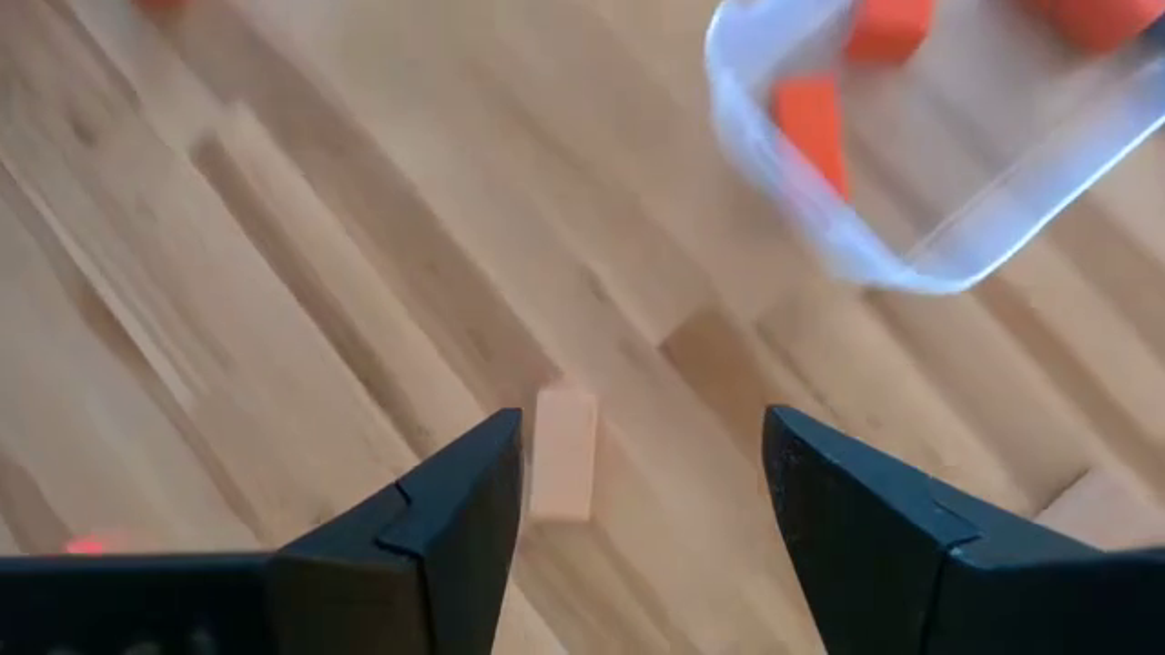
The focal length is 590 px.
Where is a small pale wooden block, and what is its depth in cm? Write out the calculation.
Position in the image: (568, 406)
Edges: (558, 519), (568, 385)
Apparent size = sqrt((568 - 558)^2 + (519 - 385)^2) = 134 px
True size: about 6.9 cm
Depth = focal length * true size / apparent size = 590 * 6.9 / 134 = 30.4 cm
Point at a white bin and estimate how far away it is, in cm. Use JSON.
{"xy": [989, 126], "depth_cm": 29.1}
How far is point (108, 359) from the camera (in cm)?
32.9
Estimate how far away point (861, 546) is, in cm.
7.4
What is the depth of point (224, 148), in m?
0.33
